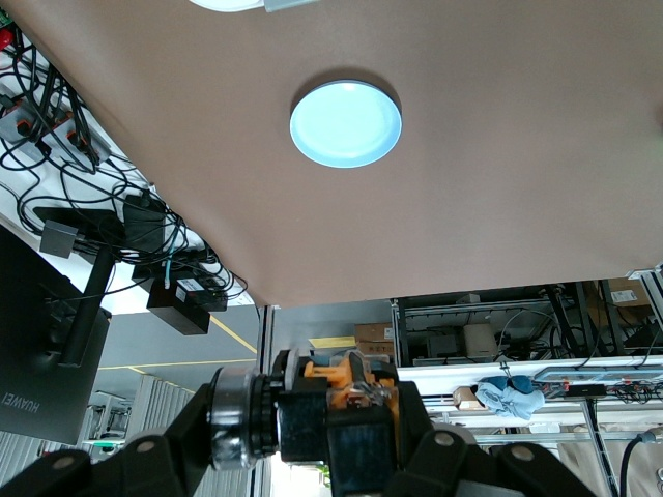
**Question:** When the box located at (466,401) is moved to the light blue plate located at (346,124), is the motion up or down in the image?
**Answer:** up

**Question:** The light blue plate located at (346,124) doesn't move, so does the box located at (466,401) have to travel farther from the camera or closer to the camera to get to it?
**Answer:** closer

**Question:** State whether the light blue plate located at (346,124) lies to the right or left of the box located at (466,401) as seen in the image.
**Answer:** left

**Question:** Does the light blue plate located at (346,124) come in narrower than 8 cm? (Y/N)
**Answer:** N

